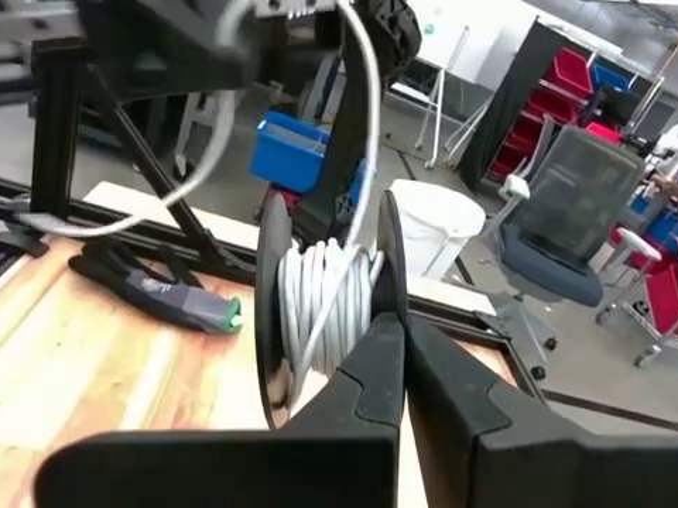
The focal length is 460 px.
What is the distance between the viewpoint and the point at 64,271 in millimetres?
577

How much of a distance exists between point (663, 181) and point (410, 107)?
2.972m

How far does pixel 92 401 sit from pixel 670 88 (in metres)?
6.032

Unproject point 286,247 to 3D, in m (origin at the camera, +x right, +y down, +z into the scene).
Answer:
(-0.015, -0.002, 0.132)

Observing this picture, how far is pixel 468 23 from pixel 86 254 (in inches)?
190.40

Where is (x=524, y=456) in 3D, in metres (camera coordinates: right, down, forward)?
(0.019, 0.021, 0.046)

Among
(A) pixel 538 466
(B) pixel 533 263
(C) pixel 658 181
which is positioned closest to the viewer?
(A) pixel 538 466

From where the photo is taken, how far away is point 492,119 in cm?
447.2

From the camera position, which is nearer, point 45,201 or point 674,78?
point 45,201

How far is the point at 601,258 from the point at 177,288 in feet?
8.617

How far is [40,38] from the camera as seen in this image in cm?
19.2

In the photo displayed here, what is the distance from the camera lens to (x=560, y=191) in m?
2.267

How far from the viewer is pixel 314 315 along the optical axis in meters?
0.116

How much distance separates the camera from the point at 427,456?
8.0 centimetres

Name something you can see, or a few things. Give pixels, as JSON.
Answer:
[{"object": "free white stretch", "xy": [373, 109]}]

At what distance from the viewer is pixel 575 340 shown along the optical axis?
2722 mm

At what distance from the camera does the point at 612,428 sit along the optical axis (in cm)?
208.9
